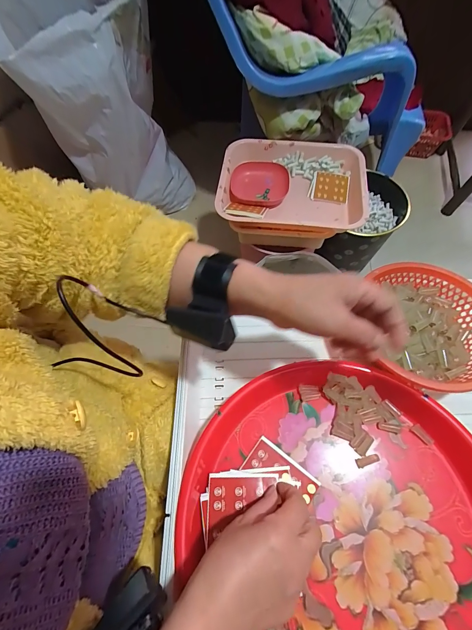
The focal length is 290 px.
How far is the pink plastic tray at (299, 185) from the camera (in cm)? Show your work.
Edges: (219, 178), (367, 193)
Actual size ≈ 35.6 cm
Size in pixels = √((367 − 219)² + (193 − 178)²) = 149 px
Distance from the camera = focal length × actual size ÷ size in pixels = 290 × 35.6 ÷ 149 = 69.3 cm
